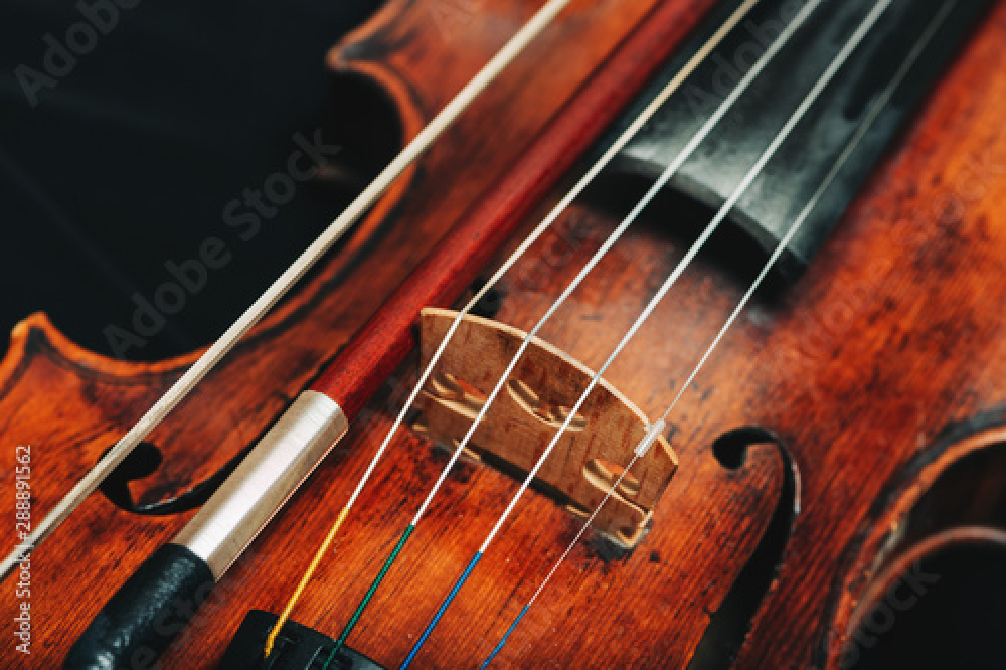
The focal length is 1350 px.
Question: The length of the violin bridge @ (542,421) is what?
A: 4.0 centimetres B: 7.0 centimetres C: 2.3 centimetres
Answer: A

